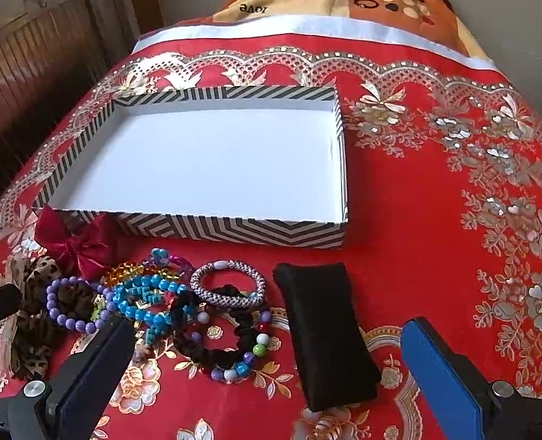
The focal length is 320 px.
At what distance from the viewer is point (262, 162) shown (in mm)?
350

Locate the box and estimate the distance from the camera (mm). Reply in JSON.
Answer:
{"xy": [234, 227], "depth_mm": 261}

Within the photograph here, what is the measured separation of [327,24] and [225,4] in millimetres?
288

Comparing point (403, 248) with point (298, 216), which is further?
point (298, 216)

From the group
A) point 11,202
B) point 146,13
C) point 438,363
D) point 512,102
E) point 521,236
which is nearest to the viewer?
point 438,363

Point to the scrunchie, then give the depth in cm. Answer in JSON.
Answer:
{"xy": [223, 344], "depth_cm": 22.8}

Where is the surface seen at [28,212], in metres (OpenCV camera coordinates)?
(-0.319, -0.013, 0.338)

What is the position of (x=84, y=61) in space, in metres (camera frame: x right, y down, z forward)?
(-0.455, -0.395, 0.629)

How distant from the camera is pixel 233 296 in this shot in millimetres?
236

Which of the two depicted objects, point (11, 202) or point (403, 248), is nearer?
point (403, 248)

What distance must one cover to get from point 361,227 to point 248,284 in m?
0.12

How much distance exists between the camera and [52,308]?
0.22 meters

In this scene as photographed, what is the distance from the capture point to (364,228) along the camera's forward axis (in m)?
0.29

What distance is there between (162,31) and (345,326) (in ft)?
2.09

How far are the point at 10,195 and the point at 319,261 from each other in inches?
17.51

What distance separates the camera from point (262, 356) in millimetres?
218

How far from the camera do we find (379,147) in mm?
360

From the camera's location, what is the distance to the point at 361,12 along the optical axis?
48.7cm

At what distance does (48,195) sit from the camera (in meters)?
0.31
